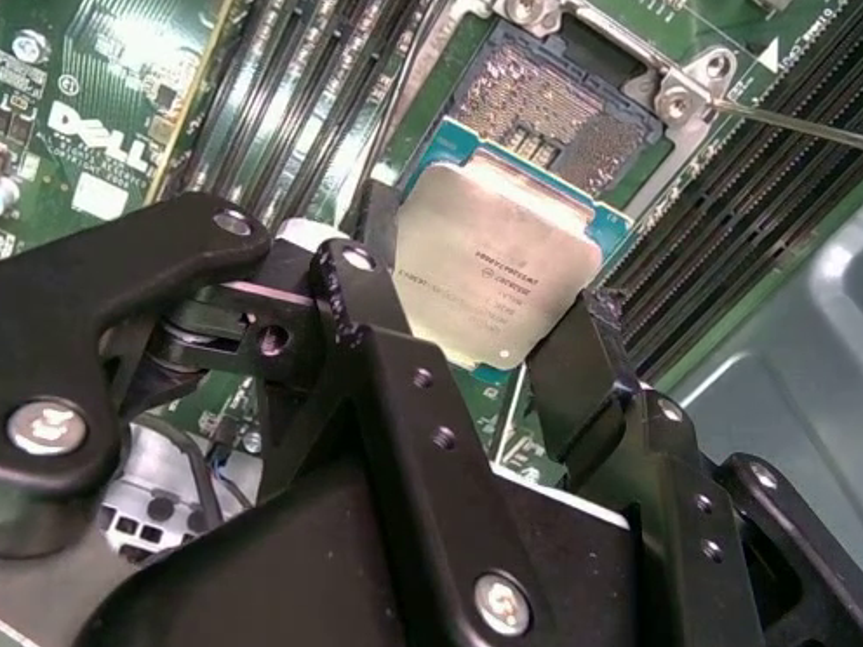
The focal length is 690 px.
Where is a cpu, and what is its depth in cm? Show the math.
Position in the image: (498, 253)
Opposite edges: (399, 207), (569, 306)
Apparent size = √((569 - 399)² + (306 - 207)²) = 197 px
Actual size ≈ 4.3 cm
Distance from the camera = focal length × actual size / apparent size = 690 × 4.3 / 197 = 15.1 cm
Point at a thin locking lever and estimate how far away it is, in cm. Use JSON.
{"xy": [851, 138], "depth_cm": 13.2}
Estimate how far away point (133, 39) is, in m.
0.167
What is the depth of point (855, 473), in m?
0.163
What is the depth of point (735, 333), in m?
0.216
